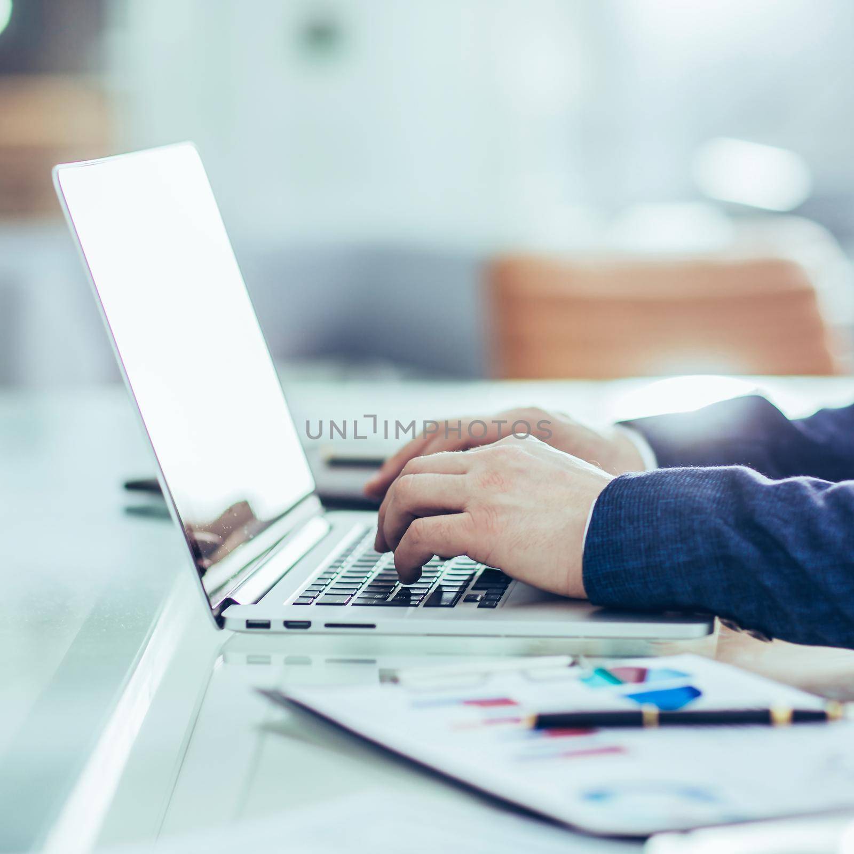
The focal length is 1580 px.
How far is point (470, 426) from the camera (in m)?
0.897
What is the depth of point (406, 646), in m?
0.720
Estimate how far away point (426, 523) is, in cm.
75.6
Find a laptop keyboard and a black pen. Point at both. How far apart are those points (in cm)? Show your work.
Laptop keyboard: at (387, 589), depth ≈ 78.6 cm
Black pen: at (685, 717), depth ≈ 60.9 cm
Difference in the image plane ≈ 12.4 cm
Depth difference = 78.6 − 60.9 = 17.7 cm
Total distance = √(difference in the image plane² + depth difference²) = √(12.4² + 17.7²) = 21.6 cm
